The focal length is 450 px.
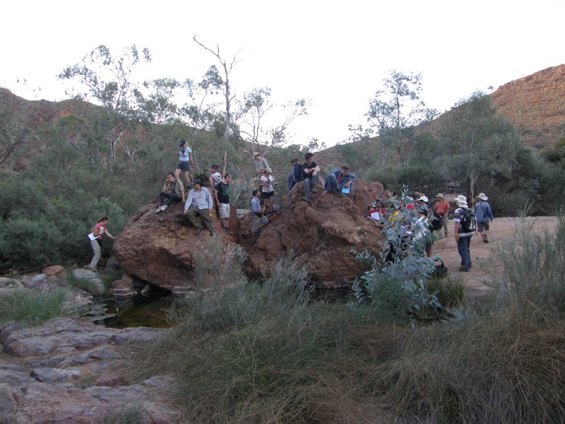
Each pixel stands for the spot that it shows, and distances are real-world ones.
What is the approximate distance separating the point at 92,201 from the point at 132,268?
5.78 metres

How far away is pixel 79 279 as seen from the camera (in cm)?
1213

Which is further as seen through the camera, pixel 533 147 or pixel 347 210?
pixel 533 147

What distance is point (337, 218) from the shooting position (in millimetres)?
11500

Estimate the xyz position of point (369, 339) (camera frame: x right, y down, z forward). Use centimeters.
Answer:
(90, 131, 464)

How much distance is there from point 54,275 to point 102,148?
67.3 feet

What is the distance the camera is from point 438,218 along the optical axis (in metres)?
11.5

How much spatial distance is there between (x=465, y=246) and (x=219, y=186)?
6.36 metres

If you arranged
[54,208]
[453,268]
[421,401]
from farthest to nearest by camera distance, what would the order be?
[54,208] > [453,268] > [421,401]

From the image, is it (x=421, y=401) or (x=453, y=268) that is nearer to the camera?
(x=421, y=401)

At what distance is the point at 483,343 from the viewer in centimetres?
373

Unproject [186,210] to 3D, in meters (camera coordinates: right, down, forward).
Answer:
(-2.46, -0.05, 11.58)

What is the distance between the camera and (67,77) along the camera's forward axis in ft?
104

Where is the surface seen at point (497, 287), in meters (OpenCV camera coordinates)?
(2.16, 0.76, 4.51)

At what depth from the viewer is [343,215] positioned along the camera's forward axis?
11.6m

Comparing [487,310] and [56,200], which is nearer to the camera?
[487,310]

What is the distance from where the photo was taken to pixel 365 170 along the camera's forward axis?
36938 mm

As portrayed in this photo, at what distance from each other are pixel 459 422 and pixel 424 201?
19.4 feet

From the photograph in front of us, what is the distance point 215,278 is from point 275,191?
69.1ft

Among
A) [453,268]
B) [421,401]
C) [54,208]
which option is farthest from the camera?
[54,208]

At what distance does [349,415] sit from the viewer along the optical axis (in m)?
3.38

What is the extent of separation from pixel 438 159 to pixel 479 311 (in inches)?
892

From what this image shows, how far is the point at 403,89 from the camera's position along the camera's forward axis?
1299 inches
